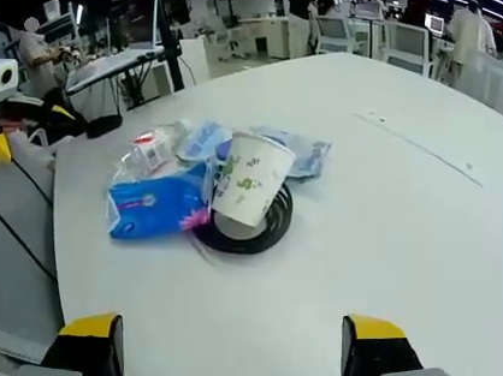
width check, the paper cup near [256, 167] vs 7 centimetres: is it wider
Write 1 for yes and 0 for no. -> 0
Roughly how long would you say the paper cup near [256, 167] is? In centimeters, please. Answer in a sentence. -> Based on the photo, the length of the paper cup near [256, 167] is estimated at 8.0 centimetres.
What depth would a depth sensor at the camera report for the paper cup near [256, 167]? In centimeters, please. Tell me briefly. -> The depth of the paper cup near [256, 167] is 22.9 centimetres.
